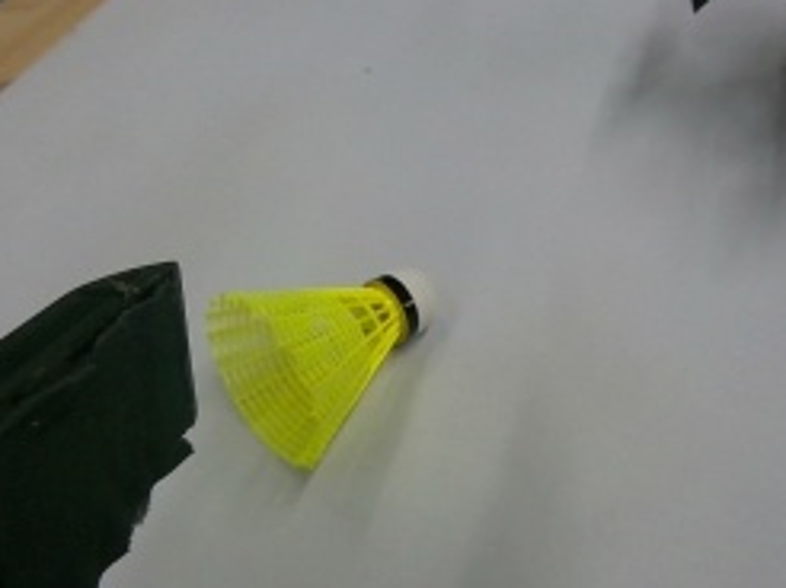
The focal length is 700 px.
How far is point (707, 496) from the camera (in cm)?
23.4
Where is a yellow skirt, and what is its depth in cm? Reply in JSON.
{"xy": [305, 356], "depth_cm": 21.5}
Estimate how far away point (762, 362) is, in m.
0.267
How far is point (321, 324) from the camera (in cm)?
22.6
